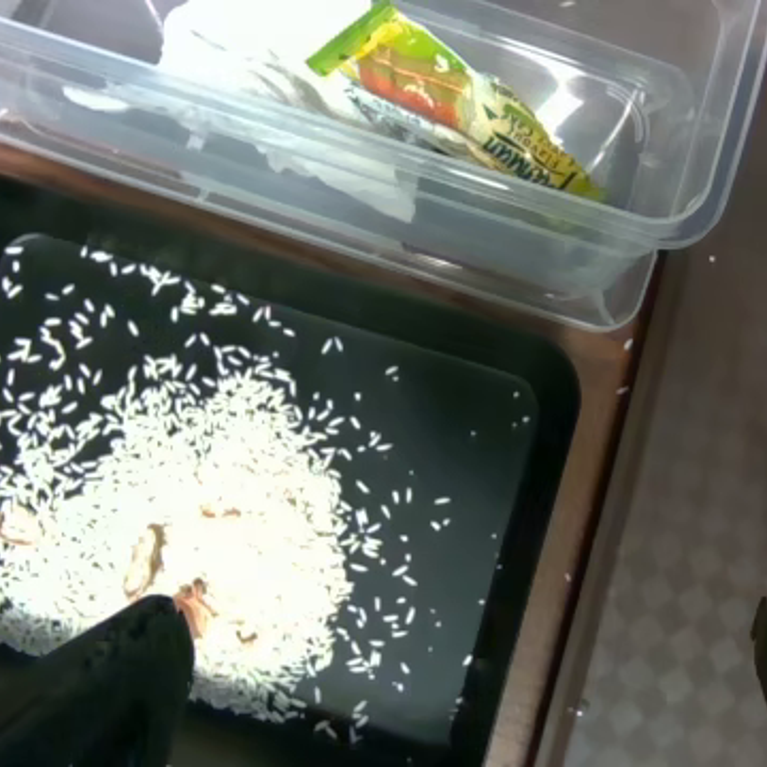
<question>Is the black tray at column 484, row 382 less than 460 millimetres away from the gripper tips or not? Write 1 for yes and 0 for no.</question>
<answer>1</answer>
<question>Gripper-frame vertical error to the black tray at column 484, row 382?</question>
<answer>down: 63 millimetres</answer>
